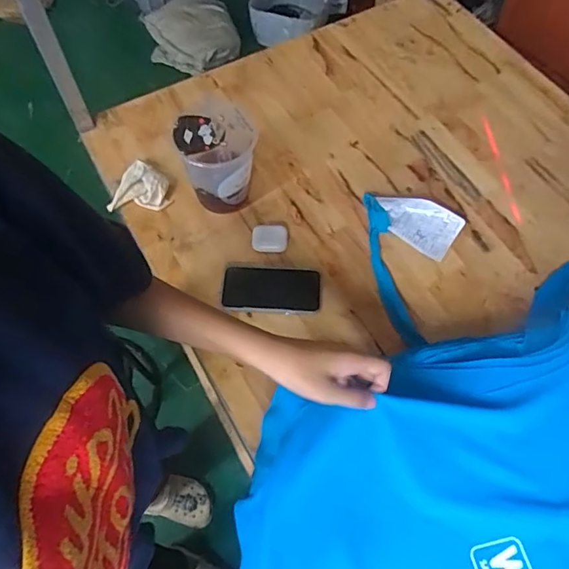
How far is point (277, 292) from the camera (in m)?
0.715
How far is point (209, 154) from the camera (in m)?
0.686
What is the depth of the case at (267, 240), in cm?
75.7
